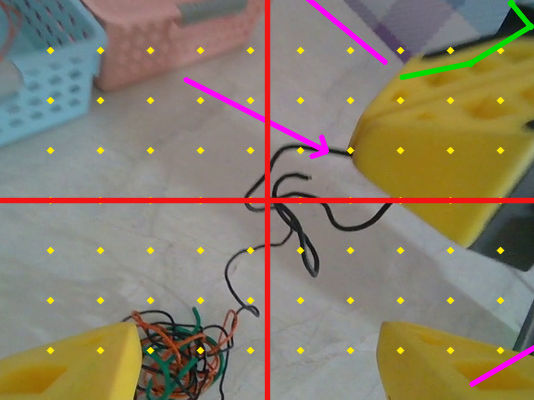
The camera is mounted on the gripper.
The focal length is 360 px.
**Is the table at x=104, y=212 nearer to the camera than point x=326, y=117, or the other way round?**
the table at x=104, y=212

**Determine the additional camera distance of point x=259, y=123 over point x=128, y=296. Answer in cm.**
13.2 cm

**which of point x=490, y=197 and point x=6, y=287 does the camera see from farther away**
point x=6, y=287

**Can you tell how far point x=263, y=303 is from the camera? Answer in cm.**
28.7 cm

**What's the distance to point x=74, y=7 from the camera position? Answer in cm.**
24.6 cm

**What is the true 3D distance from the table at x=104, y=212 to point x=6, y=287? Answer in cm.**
7.8 cm

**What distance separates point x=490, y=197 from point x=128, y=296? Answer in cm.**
23.0 cm

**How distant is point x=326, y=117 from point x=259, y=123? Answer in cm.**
9.4 cm

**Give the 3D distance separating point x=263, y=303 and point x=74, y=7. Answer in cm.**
25.5 cm

